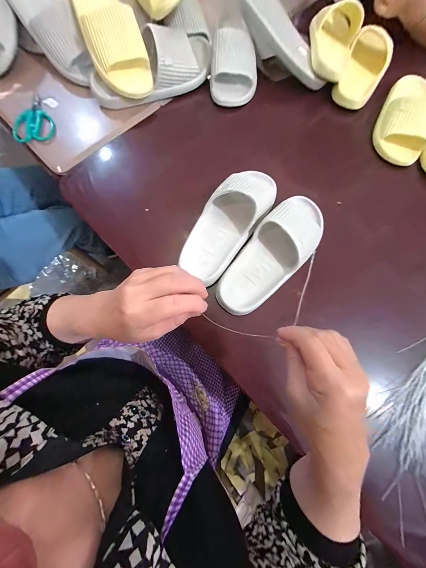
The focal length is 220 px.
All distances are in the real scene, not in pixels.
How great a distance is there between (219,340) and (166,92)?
2.007ft

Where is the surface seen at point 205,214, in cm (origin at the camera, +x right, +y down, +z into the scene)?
(-1.4, -13.1, 41.1)

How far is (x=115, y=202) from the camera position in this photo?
626 mm

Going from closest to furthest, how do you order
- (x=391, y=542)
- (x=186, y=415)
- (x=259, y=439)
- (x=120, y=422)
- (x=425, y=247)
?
(x=120, y=422) < (x=186, y=415) < (x=391, y=542) < (x=425, y=247) < (x=259, y=439)

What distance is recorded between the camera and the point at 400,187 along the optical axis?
498 millimetres

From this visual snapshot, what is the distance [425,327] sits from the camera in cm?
40.1

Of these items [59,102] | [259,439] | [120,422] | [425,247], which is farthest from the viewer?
[259,439]

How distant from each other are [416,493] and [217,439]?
1.078 ft

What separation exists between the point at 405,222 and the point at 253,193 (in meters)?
0.372

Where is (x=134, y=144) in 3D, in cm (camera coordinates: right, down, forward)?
(-19.4, -34.5, 53.5)

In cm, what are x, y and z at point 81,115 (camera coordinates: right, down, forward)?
(-30.8, -39.6, 50.8)

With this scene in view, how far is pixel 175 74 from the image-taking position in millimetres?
481

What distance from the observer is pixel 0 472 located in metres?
0.133

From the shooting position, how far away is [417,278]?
442 millimetres

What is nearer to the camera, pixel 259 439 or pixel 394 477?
pixel 394 477

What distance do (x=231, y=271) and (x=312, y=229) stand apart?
16.7cm

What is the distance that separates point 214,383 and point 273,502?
0.882 ft

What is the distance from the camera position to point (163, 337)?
1.868 feet

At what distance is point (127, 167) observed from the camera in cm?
57.3

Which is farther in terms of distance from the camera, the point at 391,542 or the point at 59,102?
the point at 59,102

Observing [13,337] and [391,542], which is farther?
[391,542]

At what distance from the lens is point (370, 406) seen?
37.0 centimetres

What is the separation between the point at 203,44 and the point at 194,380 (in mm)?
805
